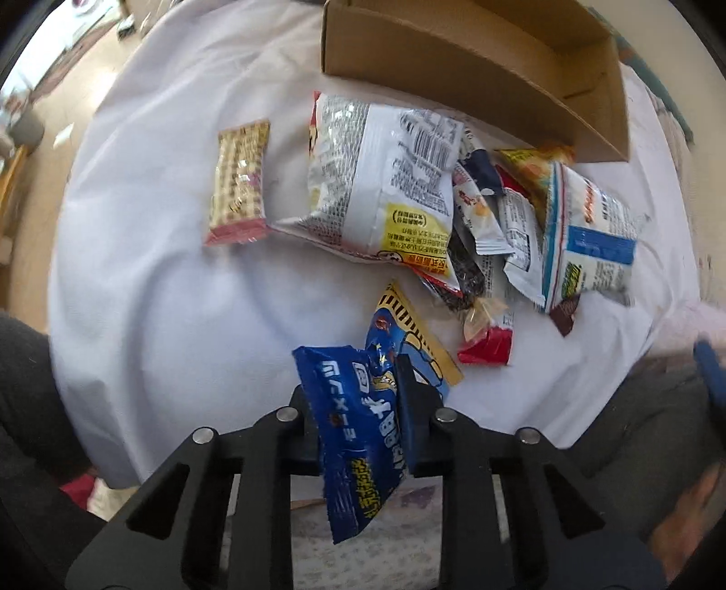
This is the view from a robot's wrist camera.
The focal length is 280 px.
**Estimate the camera's range to point (315, 414). I need it in m.**
0.077

**Let me know the depth of point (582, 249). I need it in m.**
0.144

**Estimate the camera's range to point (329, 238). I need it in m.**
0.141

**distance point (329, 238) and point (416, 305)
I need it in m.**
0.066

**Looking at this photo, what's the depth of point (416, 305), in m?**
0.166

**How far away does point (314, 255) sit from the point where this was shot, in m?**
0.163

